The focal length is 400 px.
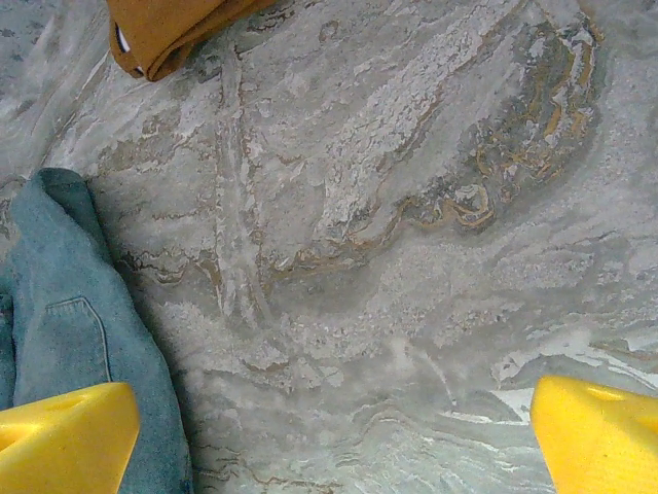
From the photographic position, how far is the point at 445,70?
0.672 ft

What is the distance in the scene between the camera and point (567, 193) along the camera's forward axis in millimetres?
176

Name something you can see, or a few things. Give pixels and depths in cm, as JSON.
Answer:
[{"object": "jeans", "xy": [62, 309], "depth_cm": 34.8}]

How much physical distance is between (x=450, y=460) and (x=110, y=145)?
36.6 cm

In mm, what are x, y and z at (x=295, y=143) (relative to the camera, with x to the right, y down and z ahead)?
(-22, -66, 254)

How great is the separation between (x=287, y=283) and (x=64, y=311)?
0.225 meters

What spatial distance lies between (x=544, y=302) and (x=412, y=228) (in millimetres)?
71

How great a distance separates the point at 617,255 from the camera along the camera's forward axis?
6.55 inches

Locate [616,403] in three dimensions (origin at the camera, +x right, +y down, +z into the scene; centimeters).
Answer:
(5.4, 3.0, 7.5)

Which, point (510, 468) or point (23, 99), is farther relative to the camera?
point (23, 99)

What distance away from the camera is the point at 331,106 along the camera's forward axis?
0.241 meters

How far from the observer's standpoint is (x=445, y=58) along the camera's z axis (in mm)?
205

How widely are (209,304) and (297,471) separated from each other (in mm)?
127

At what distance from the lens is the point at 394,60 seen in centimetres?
22.0

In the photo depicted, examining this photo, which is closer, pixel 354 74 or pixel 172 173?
pixel 354 74

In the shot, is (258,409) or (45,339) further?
(45,339)

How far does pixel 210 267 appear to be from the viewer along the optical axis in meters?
0.292

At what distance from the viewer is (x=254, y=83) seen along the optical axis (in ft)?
0.895
